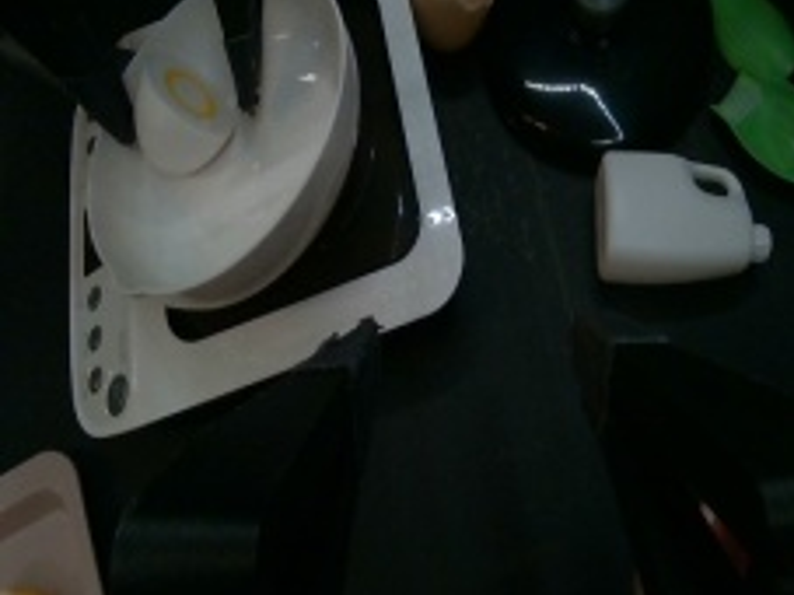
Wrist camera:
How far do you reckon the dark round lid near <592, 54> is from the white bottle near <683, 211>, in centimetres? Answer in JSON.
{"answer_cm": 7.9}

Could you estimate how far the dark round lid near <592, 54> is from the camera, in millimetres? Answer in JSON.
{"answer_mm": 278}

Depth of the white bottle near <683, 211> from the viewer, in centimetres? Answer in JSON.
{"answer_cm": 24.2}

